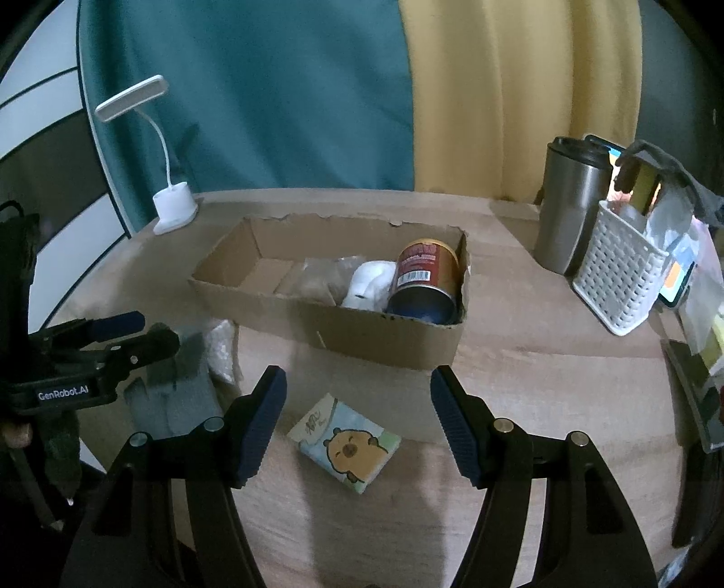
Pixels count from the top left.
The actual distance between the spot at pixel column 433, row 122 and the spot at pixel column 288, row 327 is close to 0.40 meters.
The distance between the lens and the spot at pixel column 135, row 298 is 0.33 meters.
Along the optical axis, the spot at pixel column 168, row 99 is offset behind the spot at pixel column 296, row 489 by 0.24 meters.
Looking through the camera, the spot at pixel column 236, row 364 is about 0.25 meters away.
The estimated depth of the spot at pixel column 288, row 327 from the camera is 0.24 meters.
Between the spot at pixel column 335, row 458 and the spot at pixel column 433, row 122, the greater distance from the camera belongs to the spot at pixel column 433, row 122.
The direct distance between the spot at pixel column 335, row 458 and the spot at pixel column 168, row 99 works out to 0.73 meters.
